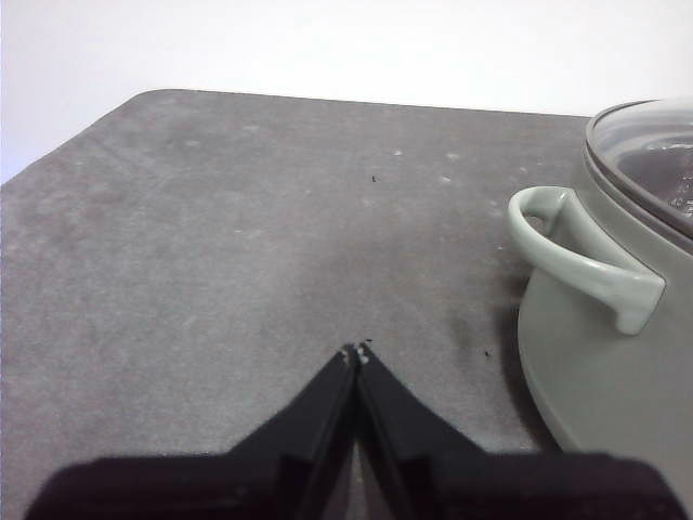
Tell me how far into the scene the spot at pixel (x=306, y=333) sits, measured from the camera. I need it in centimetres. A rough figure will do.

31 centimetres

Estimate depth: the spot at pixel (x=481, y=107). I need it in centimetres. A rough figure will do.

75 centimetres

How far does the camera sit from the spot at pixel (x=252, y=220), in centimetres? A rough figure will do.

42 centimetres

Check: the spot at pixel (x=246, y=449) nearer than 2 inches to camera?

nope

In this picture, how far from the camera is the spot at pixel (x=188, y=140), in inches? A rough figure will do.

22 inches

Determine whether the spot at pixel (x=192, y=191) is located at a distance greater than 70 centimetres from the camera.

nope

